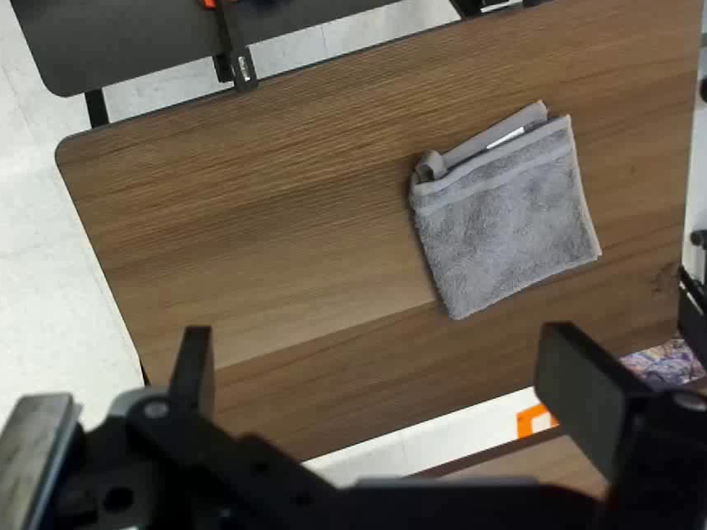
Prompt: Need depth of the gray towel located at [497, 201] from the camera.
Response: Roughly 62.4 centimeters

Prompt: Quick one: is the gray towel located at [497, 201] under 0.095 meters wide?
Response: No

